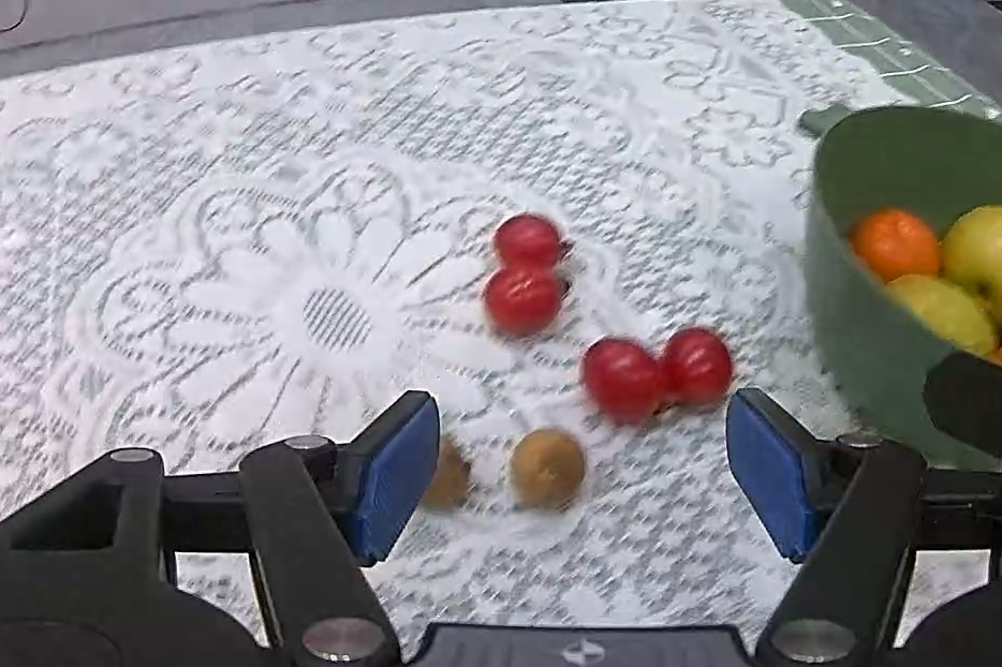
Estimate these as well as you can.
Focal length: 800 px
In the comparison between the green bowl and the small round brown fruit seen at (550, 465), the closer to the camera is the small round brown fruit.
The physical width of the small round brown fruit seen at (550, 465) comes out to 26mm.
